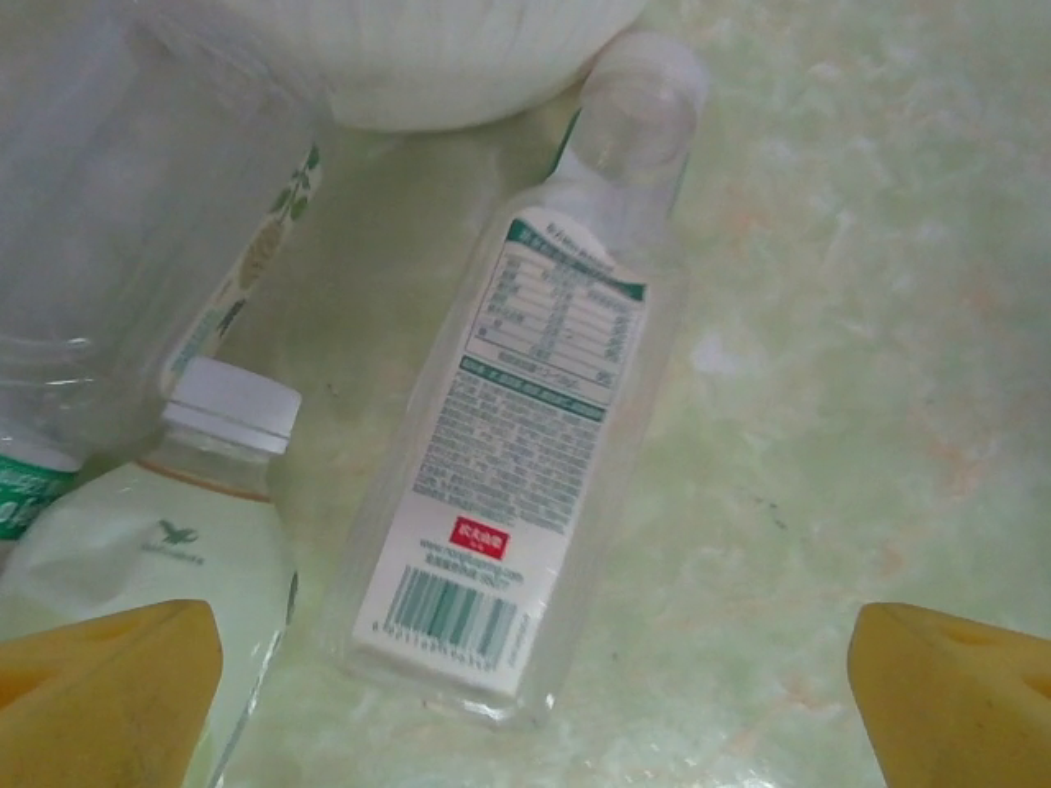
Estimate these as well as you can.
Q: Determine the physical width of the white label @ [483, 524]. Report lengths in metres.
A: 0.038
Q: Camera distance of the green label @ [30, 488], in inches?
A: 5.8
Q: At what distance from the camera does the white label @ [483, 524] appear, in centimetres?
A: 14.2
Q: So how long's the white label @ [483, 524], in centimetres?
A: 11.2
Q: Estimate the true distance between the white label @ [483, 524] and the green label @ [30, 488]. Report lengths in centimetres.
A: 10.5
